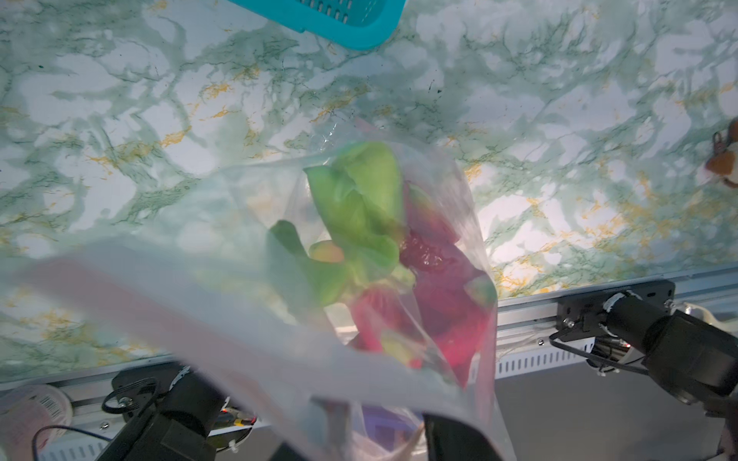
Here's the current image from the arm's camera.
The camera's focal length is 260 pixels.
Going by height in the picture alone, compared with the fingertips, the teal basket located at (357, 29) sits higher.
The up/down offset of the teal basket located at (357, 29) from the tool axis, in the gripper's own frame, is 118 mm up.
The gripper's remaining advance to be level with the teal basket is 166 mm.
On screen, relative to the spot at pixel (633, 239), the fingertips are lower.
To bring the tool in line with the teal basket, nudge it left.
